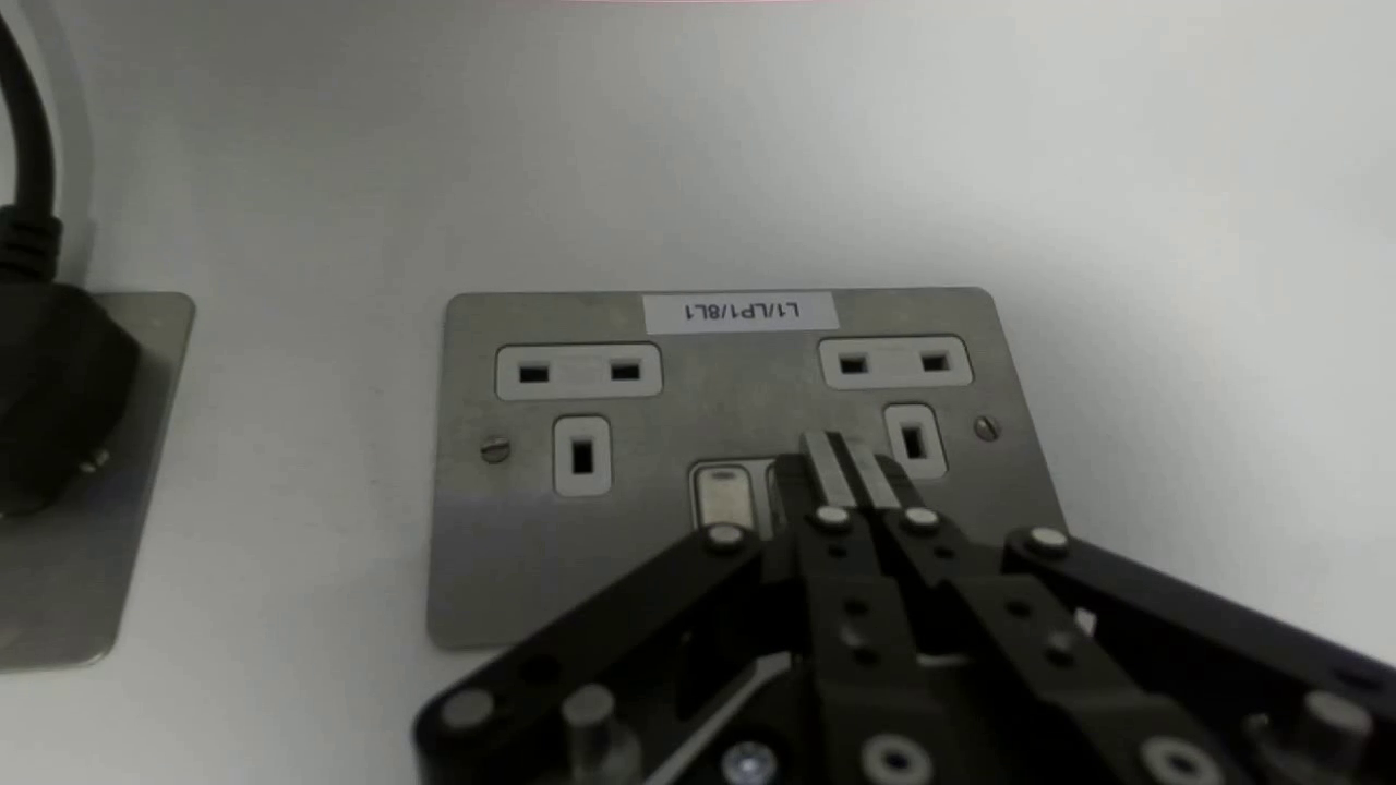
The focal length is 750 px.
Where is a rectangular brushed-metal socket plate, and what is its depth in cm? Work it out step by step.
Pixel: (737, 410)
Edges: (433, 480), (1012, 361)
Apparent span = sqrt((1012 - 433)**2 + (480 - 361)**2) = 591 px
Real span ~ 14.9 cm
Depth = focal length * real span / apparent span = 750 * 14.9 / 591 = 18.9 cm
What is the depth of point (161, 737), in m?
0.141
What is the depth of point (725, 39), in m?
0.243
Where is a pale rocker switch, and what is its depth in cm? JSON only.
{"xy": [723, 498], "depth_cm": 17.3}
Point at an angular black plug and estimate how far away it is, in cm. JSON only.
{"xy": [55, 386], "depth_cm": 14.8}
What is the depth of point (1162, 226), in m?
0.227
